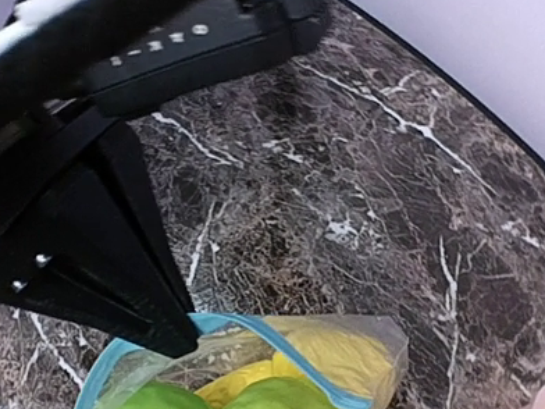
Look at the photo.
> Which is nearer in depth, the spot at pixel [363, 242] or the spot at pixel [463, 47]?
the spot at pixel [363, 242]
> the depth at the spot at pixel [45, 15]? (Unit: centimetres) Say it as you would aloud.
nine centimetres
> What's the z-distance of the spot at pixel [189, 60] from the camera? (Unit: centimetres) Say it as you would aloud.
nine centimetres
